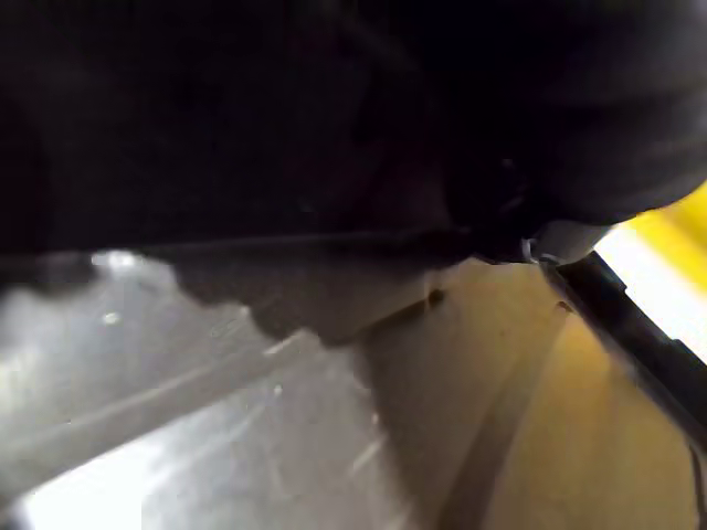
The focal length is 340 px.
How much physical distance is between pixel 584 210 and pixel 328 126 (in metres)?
0.061

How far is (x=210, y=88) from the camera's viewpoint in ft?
0.200

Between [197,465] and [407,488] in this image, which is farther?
[407,488]

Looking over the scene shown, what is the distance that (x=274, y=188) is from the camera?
0.079 meters

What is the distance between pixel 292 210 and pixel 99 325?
0.046 meters

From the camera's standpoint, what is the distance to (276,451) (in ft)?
0.242

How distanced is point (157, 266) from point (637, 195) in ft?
0.330

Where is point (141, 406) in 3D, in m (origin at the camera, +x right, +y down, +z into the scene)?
(-0.040, 0.022, 0.063)

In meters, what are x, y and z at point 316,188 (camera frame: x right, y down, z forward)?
(-0.011, -0.024, 0.085)

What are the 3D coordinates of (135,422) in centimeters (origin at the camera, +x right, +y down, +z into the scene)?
(-4.0, 2.5, 6.2)

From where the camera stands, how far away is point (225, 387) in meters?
0.072

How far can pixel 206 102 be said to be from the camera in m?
0.062

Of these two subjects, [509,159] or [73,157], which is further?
[509,159]

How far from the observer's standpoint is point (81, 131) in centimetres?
5.5

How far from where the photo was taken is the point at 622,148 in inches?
2.48

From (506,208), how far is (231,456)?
0.297ft

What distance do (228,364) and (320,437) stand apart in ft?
0.090

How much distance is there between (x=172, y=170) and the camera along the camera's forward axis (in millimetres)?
66

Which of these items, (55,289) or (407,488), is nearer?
(55,289)

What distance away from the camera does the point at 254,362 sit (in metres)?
0.078

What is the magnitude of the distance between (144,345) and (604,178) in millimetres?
96
